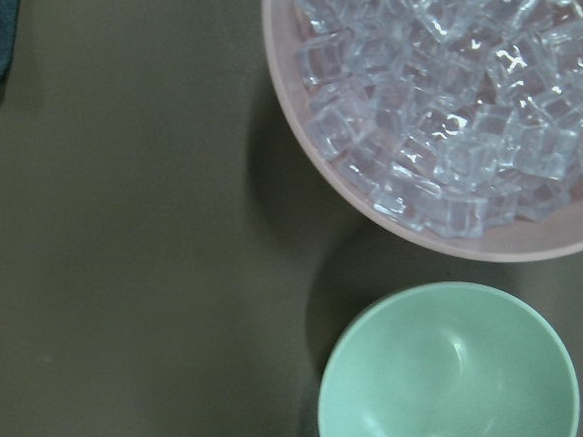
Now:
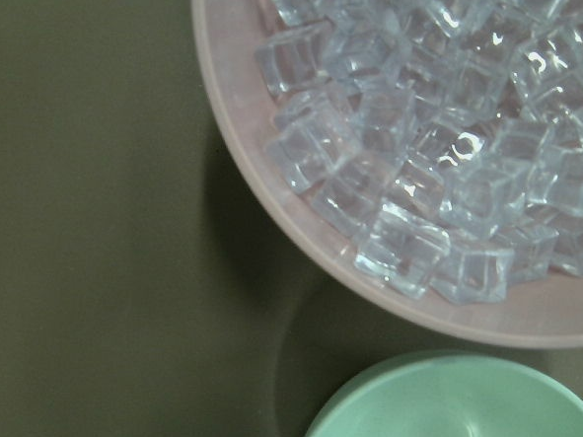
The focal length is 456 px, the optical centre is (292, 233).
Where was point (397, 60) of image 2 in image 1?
[401, 60]
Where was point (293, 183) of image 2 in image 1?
[325, 153]
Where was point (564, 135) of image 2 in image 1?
[526, 116]
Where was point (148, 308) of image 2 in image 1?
[203, 258]
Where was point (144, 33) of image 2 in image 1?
[198, 37]
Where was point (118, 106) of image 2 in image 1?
[178, 96]
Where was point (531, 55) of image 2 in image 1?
[501, 56]
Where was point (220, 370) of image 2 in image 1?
[261, 307]
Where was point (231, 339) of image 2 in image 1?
[269, 282]
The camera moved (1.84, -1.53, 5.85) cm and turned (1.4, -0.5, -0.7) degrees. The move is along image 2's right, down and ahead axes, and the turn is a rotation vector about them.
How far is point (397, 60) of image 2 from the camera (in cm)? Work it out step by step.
Match in image 1: (401, 60)
Lens distortion: small
Without the rotation = (401, 60) rotated by (-1.4, 0.5, 0.7) degrees = (406, 74)
Parallax in y = 74 - 60 = 14 px
Pixels from centre = 74 - 233 = -159 px
Depth = (focal length * move down - pixels from centre * move ahead) / parallax = (456 * (-1.53) - (-159) * 5.85) / 14 = (-697.68 - (-930.15)) / 14 = 232.47 / 14 = 16.6 cm
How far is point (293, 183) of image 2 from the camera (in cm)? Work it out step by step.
Match in image 1: (325, 153)
Lens distortion: small
Without the rotation = (325, 153) rotated by (-1.4, 0.5, 0.7) degrees = (330, 165)
Parallax in x = 330 - 293 = 37 px
Pixels from centre = 330 - 292 = 38 px
Depth = (focal length * move right - pixels from centre * move ahead) / parallax = (456 * 1.84 - 38 * 5.85) / 37 = (839.04 - 222.3) / 37 = 616.74 / 37 = 16.7 cm
